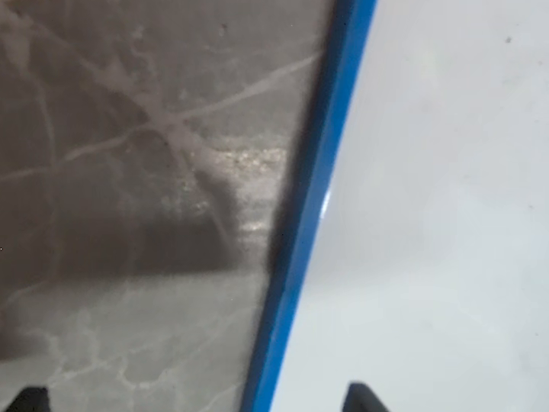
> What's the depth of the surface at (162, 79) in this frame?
Around 9.1 cm.
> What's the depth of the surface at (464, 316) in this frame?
Around 16.1 cm.
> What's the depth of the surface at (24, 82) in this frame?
Around 8.1 cm.
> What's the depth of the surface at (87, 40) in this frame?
Around 8.2 cm.
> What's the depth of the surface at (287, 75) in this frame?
Around 10.1 cm.
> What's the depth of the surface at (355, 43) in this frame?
Around 10.5 cm.
